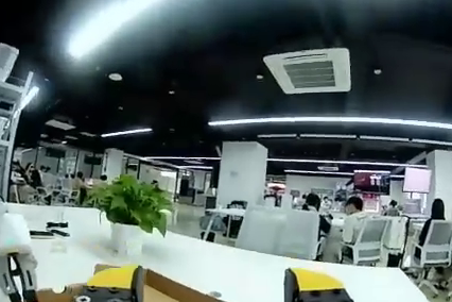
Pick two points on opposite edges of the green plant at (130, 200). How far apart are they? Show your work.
Real size ≈ 18.3 cm
Edge pixels: (124, 224), (136, 179)
Size in pixels = √((136 - 124)² + (224 - 179)²) = 47 px
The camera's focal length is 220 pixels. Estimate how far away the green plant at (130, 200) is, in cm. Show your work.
Depth = focal length · real size / size in pixels = 220 · 18.3 / 47 = 85.7 cm
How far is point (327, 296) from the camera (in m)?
0.070
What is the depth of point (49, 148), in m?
4.428
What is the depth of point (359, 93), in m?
2.457
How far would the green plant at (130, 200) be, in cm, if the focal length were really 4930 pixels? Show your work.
Depth = focal length · real size / size in pixels = 4930 · 18.3 / 47 = 1919.6 cm
